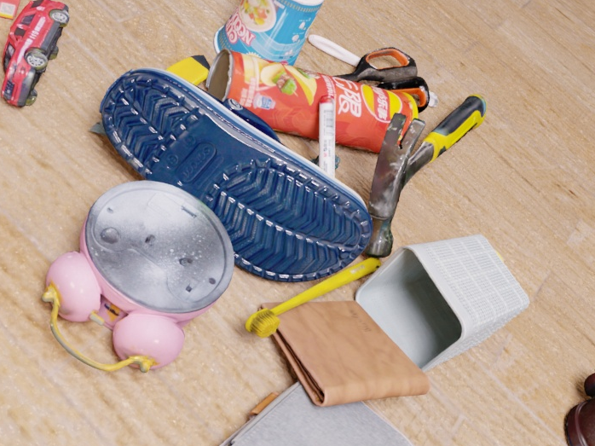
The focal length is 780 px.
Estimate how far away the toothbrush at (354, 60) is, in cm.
94.6
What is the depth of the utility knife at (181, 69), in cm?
75.1
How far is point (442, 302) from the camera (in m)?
0.642
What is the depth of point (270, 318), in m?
0.649
